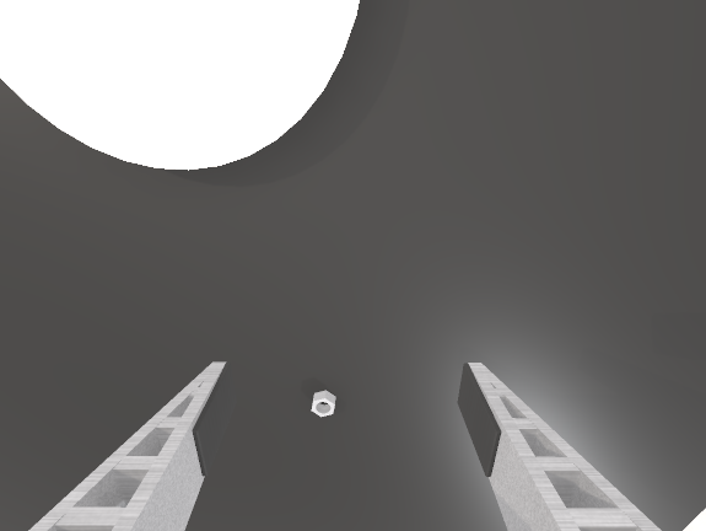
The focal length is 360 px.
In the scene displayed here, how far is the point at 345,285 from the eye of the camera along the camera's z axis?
22.8cm

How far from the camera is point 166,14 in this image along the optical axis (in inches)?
6.65

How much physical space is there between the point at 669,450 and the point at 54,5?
481 mm

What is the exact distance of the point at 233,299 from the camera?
232 mm

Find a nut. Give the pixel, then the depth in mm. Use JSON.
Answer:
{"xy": [323, 407], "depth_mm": 265}

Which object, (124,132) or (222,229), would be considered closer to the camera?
(124,132)

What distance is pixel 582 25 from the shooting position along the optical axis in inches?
6.81

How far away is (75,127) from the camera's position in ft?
0.567

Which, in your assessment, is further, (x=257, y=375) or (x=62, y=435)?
(x=62, y=435)

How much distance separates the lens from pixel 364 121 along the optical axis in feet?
0.623

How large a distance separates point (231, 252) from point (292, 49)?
0.115m

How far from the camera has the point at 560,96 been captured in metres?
0.185

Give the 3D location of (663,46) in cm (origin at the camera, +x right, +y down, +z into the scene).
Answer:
(14.7, -10.4, 17.6)

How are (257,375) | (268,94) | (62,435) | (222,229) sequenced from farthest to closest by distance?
(62,435) → (257,375) → (222,229) → (268,94)

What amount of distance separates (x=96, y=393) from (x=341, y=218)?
0.232m

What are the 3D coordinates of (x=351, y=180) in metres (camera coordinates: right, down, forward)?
(-0.001, -0.047, 0.202)

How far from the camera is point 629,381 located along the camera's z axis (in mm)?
255

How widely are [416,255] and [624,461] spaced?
25.2 cm
